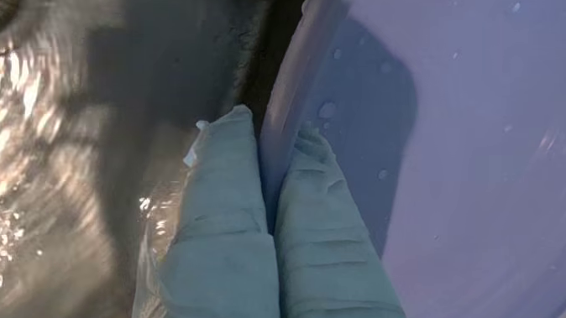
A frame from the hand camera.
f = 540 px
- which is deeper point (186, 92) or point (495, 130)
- point (186, 92)
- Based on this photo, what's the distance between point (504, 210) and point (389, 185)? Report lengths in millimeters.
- around 63 millimeters
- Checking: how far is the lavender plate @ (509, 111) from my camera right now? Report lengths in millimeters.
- around 195 millimeters
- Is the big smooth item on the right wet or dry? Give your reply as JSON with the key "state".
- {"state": "wet"}
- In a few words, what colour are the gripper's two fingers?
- Pale bluish-green
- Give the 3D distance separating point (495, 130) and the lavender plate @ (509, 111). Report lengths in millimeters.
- around 8 millimeters
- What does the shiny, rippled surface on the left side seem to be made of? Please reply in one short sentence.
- It looks like metal, probably with some water on it.
